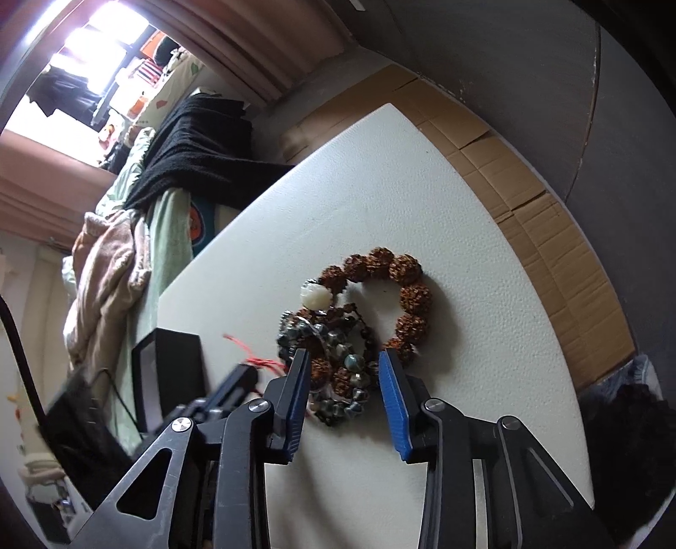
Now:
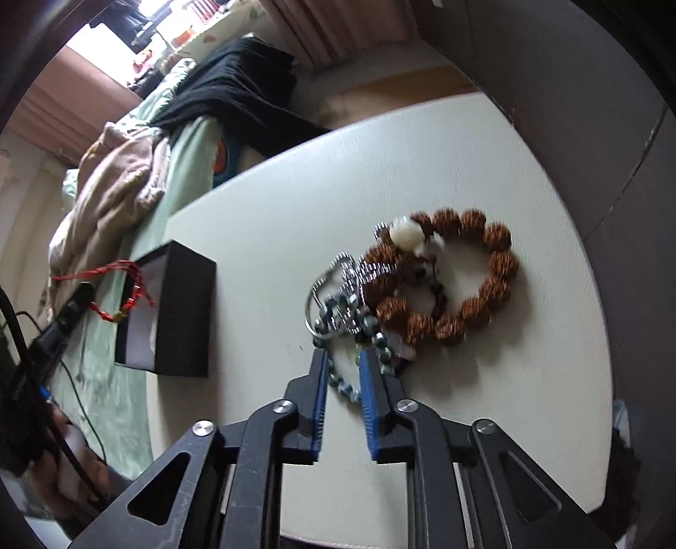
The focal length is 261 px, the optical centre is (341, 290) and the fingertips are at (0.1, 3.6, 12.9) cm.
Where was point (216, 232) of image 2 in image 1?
[194, 307]
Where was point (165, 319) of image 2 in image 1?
[166, 392]
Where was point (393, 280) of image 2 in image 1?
[315, 341]
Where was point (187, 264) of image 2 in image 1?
[173, 345]
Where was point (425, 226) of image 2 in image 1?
[336, 280]
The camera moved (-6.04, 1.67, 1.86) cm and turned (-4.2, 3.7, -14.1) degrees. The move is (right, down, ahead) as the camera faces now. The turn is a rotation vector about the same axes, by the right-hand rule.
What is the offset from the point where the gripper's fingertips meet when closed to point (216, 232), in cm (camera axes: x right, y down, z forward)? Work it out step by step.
Same point in image 1: (194, 307)
Lens distortion: too large to triangulate
Depth ~ 25.1 cm
Right of the camera ~ -13.4 cm
Down from the camera ~ -6.2 cm
From the fingertips = (right, down, depth) - fingertips = (-13.4, -6.2, 25.1) - (0.1, 3.6, 12.9) = (-13.5, -9.8, 12.2) cm
Between the fingers? no
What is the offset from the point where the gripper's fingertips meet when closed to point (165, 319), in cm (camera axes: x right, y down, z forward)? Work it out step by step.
Same point in image 1: (166, 392)
Lens distortion: too large to triangulate
Depth ~ 17.4 cm
Right of the camera ~ -14.1 cm
Down from the camera ~ 2.3 cm
From the fingertips = (right, down, depth) - fingertips = (-14.1, 2.3, 17.4) - (0.1, 3.6, 12.9) = (-14.2, -1.3, 4.5) cm
Between the fingers? no
